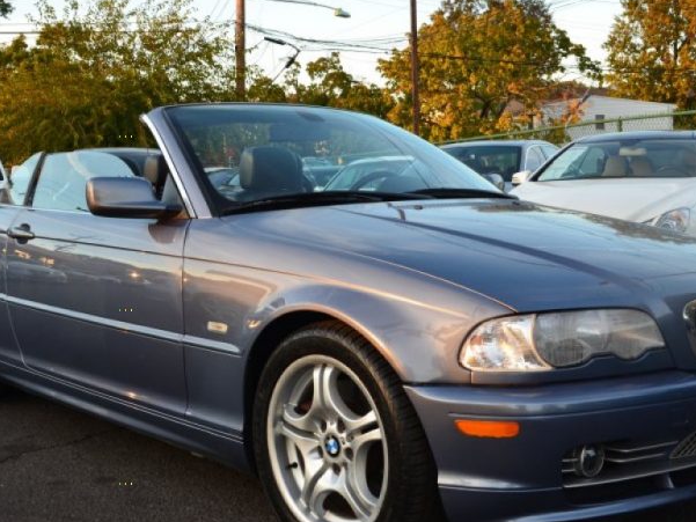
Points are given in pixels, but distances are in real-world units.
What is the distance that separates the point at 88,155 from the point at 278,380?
2185 mm

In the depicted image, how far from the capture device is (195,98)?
78.1 ft

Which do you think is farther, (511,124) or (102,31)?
(511,124)

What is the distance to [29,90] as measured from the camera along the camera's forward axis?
22687mm

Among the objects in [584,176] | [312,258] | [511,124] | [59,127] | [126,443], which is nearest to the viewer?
[312,258]

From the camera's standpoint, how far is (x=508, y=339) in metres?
2.72

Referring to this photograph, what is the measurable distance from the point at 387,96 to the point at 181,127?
47.1 m

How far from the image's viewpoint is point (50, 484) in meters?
3.88

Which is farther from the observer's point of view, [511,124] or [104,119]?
[511,124]

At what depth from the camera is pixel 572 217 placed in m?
3.84

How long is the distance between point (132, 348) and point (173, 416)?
33 centimetres

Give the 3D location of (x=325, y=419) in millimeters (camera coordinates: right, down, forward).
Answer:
(-68, 490, 3116)

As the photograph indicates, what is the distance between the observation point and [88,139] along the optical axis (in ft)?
74.1

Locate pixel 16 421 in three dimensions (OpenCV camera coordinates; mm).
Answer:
(-1609, 782, 4903)

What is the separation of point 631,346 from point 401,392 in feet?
2.14

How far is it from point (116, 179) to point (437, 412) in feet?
5.46

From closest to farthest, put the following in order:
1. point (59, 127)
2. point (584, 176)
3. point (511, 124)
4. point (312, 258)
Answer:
point (312, 258) < point (584, 176) < point (59, 127) < point (511, 124)

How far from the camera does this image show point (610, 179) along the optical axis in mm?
8480

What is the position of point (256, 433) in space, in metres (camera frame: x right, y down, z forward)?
(-0.29, 0.55, 3.24)

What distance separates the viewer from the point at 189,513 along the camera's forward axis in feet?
11.5

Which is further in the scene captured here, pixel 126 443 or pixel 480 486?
pixel 126 443

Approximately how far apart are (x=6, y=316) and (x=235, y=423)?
1.80m

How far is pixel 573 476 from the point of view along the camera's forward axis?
2.71 m
